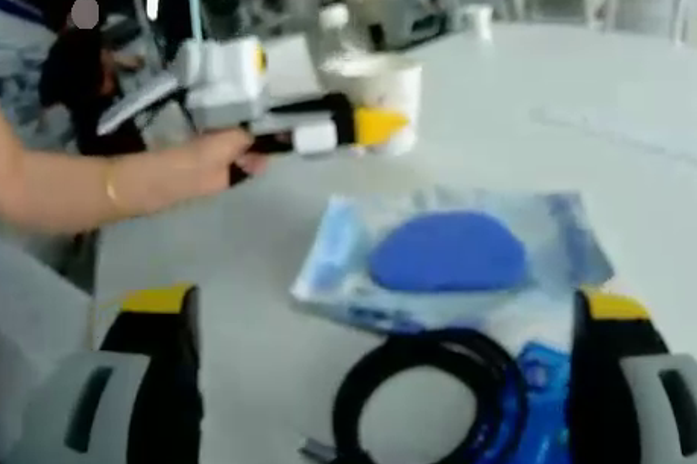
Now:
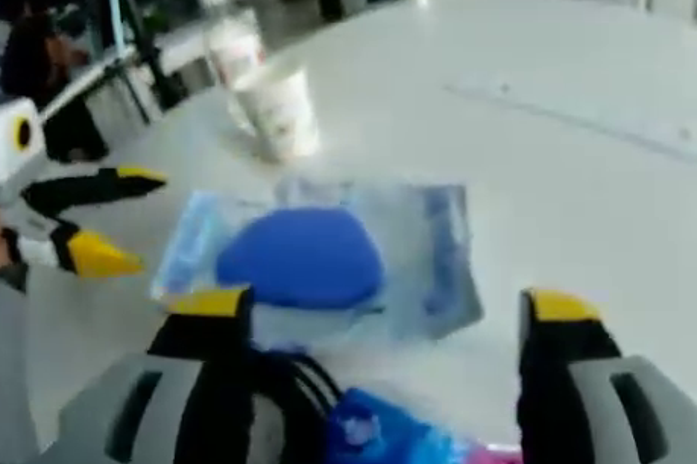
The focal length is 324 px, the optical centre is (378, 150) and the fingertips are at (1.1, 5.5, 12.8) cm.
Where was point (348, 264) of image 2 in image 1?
[499, 253]
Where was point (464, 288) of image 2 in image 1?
[597, 261]
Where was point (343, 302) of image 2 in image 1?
[501, 282]
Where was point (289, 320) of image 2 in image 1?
[454, 302]
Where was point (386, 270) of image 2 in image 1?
[530, 255]
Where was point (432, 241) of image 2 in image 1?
[562, 232]
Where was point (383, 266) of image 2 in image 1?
[527, 252]
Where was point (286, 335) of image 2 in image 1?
[454, 314]
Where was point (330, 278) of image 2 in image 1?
[486, 264]
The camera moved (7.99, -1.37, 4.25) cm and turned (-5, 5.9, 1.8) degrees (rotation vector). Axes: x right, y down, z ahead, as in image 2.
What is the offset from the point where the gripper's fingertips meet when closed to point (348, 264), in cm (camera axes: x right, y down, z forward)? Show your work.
Same point in image 1: (499, 253)
Lens distortion: too large to triangulate
Depth ≈ 17.3 cm
Right of the camera ≈ -1.7 cm
Down from the camera ≈ 6.4 cm
From the fingertips = (right, down, depth) - fingertips = (-1.7, 6.4, 17.3) - (1.1, 5.5, 12.8) = (-2.8, 0.9, 4.5) cm
Would the fingertips close on that exact spot? no
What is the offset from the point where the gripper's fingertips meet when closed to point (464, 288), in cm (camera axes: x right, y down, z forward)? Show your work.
Same point in image 1: (597, 261)
Lens distortion: too large to triangulate
Depth ≈ 13.2 cm
Right of the camera ≈ 3.8 cm
Down from the camera ≈ 6.2 cm
From the fingertips = (right, down, depth) - fingertips = (3.8, 6.2, 13.2) - (1.1, 5.5, 12.8) = (2.7, 0.7, 0.4) cm
Would the fingertips close on that exact spot? maybe
